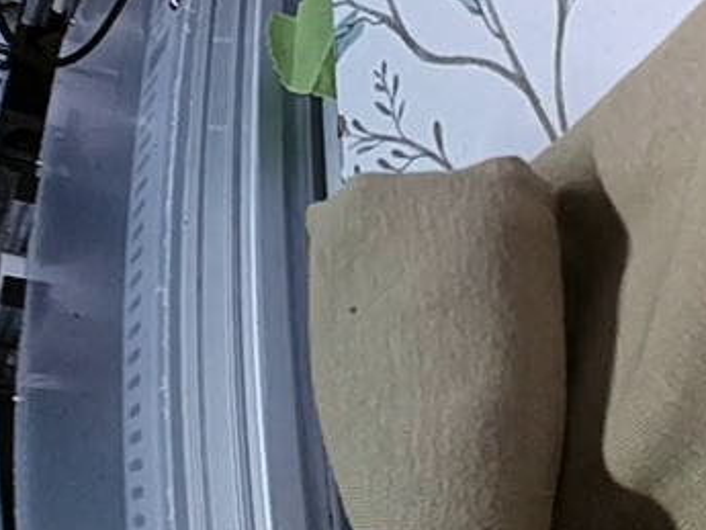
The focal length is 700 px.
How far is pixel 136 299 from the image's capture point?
287 mm

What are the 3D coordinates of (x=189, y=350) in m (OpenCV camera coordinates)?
(-0.055, 0.029, 0.230)

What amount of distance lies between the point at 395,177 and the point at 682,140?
37 millimetres

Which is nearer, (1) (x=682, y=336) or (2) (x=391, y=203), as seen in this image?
(1) (x=682, y=336)

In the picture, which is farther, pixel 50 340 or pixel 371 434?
pixel 50 340

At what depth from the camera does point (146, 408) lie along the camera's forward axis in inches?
10.12

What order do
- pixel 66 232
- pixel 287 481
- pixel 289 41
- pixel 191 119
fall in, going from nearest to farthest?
pixel 287 481 < pixel 289 41 < pixel 191 119 < pixel 66 232

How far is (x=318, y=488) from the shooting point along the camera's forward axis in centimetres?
18.2

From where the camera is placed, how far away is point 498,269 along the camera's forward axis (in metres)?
0.081

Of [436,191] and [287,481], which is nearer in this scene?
[436,191]

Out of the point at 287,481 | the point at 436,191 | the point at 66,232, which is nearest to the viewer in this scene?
the point at 436,191

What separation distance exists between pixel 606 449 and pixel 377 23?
12.0 centimetres

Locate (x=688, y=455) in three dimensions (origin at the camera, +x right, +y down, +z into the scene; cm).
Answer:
(3.7, 2.2, 7.0)

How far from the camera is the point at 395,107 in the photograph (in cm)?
15.0

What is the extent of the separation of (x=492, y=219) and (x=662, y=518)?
1.67 inches

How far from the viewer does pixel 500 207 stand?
0.083m

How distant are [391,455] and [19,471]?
606 mm

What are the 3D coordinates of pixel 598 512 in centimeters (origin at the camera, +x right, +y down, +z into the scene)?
(3.0, 3.2, 8.1)

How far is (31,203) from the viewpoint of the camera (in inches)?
26.57

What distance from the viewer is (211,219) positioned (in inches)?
9.08

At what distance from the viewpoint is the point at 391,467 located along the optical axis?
0.077m

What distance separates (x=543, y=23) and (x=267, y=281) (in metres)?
0.110
